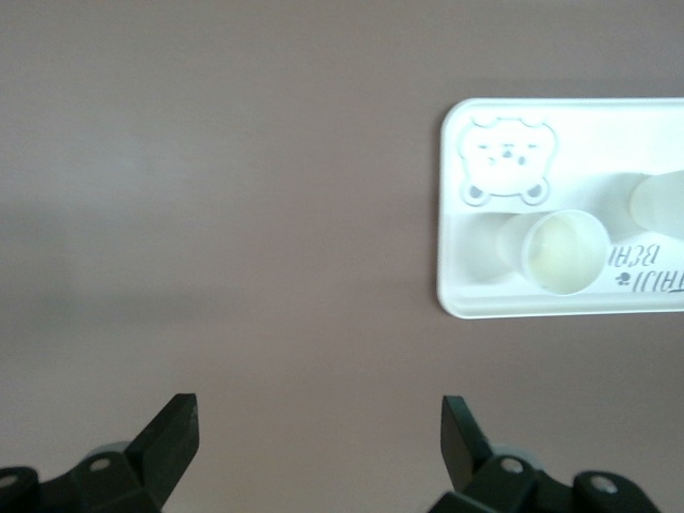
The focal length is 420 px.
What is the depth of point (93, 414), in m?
0.45
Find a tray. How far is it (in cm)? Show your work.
Position in the image: (471, 289)
Edge pixels: (560, 99), (560, 314)
Size in the image = 314 − 99 = 215 px
True size ≈ 22.3 cm
Distance from the camera = focal length × true size / size in the image = 420 × 22.3 / 215 = 43.6 cm
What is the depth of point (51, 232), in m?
0.41
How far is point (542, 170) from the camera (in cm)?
42.2
